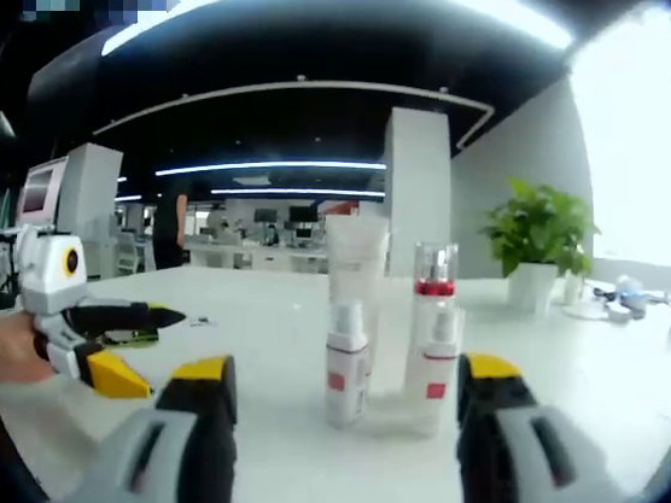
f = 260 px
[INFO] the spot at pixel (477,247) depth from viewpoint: 287 cm
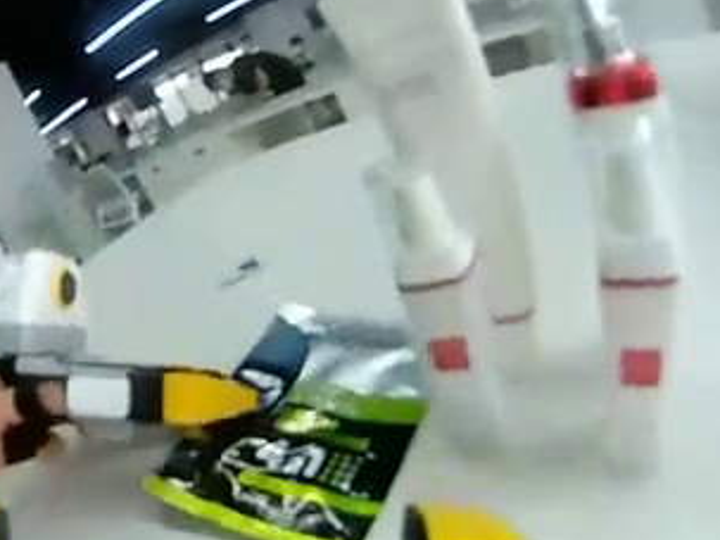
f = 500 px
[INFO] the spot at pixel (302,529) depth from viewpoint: 18 cm
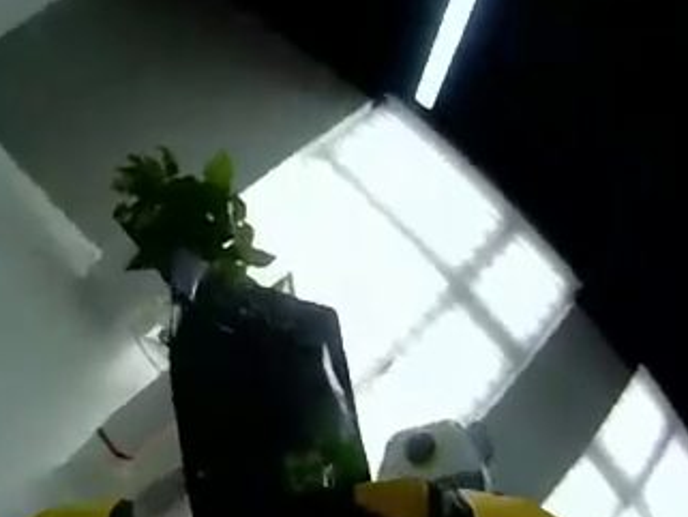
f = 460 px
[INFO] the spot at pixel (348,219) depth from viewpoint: 249 cm
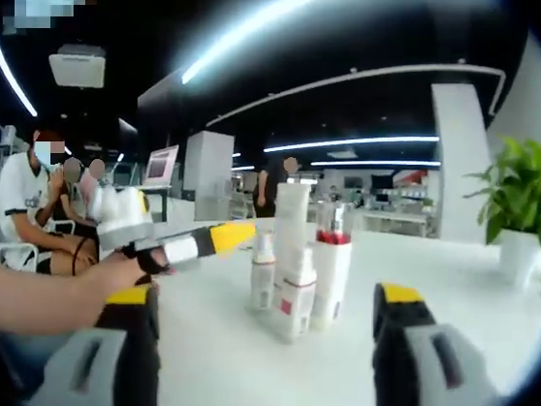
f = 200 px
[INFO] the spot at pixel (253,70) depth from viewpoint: 261 cm
